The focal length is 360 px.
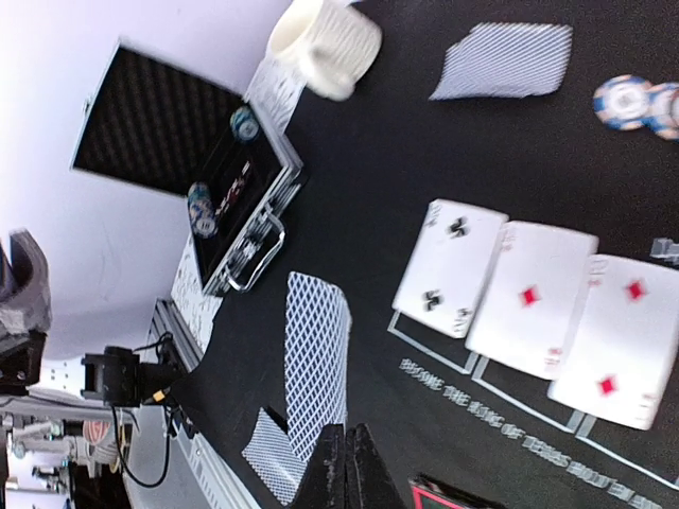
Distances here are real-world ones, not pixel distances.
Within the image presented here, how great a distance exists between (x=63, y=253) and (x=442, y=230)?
634 millimetres

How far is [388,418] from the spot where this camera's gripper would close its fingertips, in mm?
168

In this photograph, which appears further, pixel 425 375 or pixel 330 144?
pixel 330 144

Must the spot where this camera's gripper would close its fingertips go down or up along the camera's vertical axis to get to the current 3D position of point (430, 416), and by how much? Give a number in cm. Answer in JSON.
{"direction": "down", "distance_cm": 5.8}

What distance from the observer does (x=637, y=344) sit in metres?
0.141

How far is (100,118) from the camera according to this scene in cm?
39.3

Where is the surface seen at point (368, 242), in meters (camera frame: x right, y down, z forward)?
(0.022, -0.008, 0.297)

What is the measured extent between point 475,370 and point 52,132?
666 mm

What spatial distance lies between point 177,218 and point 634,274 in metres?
0.684

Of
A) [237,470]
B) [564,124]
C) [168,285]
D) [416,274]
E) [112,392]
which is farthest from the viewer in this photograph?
[168,285]

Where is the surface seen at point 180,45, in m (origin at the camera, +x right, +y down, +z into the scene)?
(-0.286, -0.370, 0.527)

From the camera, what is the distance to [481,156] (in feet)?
0.782

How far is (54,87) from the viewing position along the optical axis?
41.6 cm

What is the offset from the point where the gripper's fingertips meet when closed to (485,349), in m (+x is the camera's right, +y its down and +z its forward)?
(0.087, 0.007, 0.111)

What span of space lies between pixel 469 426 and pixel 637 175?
7.25 inches

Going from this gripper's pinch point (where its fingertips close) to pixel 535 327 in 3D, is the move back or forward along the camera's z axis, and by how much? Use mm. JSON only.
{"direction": "forward", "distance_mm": 92}

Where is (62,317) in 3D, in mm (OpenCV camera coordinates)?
(-539, 125, 545)

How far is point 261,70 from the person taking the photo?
0.556m

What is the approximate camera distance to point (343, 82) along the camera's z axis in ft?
1.070

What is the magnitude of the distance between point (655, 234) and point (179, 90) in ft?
1.761

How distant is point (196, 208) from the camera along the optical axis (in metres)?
0.490

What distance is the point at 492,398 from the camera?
195mm

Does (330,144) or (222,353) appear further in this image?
(222,353)

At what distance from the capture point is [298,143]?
0.407 metres

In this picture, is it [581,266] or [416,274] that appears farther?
[416,274]

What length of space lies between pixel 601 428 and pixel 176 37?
2.442 ft

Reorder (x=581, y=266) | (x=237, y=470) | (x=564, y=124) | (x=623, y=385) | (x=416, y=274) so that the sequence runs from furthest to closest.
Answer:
1. (x=237, y=470)
2. (x=416, y=274)
3. (x=564, y=124)
4. (x=581, y=266)
5. (x=623, y=385)
